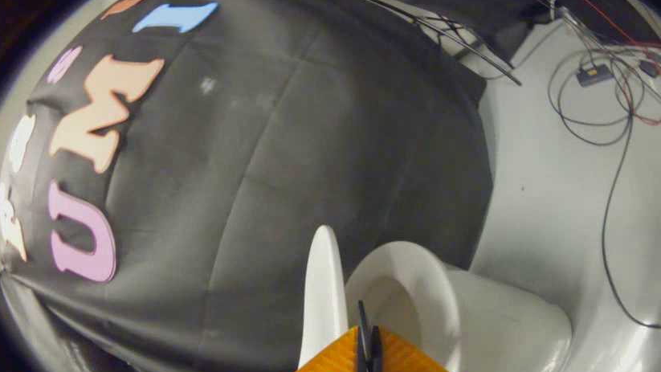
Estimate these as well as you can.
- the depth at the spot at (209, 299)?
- The camera is 20.1 in from the spot at (209, 299).
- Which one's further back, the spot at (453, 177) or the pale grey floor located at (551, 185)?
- It's the spot at (453, 177).
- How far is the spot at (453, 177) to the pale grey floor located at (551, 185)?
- The distance is about 10.0 in.
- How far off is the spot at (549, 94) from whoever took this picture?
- Maybe 19.1 in.
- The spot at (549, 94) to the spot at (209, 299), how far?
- It comes to 42.9 in.
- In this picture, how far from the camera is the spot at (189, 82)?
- 20.5 in.
